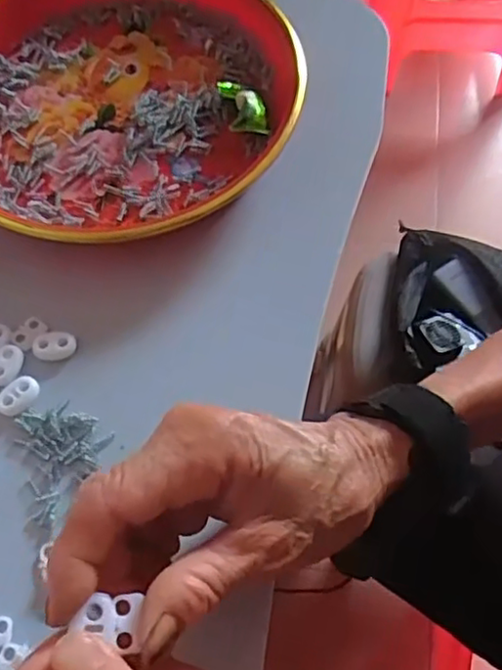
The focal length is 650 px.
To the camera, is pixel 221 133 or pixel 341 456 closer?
pixel 341 456

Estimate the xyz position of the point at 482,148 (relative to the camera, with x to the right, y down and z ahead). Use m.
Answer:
(0.486, -0.390, 1.371)

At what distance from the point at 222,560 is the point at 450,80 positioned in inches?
55.41

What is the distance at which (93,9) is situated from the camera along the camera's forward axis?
440 mm

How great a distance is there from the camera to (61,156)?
39.0 cm

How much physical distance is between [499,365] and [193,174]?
20.1 cm

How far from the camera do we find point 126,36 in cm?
43.8

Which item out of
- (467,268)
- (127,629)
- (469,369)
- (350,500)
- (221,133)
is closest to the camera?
(127,629)

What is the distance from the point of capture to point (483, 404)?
0.910 feet

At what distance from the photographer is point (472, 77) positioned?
139.8cm

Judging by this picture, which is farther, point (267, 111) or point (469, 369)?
point (267, 111)

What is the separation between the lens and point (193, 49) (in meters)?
0.43

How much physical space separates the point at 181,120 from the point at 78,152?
0.06 metres

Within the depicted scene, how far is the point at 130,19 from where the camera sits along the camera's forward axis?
0.44 metres

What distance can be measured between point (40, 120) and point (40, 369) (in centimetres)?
16.8

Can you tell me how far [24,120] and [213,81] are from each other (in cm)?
12.0

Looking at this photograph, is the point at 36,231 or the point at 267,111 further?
the point at 267,111

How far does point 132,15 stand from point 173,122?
101 mm

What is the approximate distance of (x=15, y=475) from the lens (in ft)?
1.00

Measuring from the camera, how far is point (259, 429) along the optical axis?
0.756 ft

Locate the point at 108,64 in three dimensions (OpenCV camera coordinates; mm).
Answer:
(-92, -174, 423)

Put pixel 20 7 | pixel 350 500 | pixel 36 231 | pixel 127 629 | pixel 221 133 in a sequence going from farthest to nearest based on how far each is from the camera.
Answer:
pixel 20 7 > pixel 221 133 > pixel 36 231 > pixel 350 500 > pixel 127 629

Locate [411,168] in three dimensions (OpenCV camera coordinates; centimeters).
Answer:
(33.4, -34.4, 135.7)
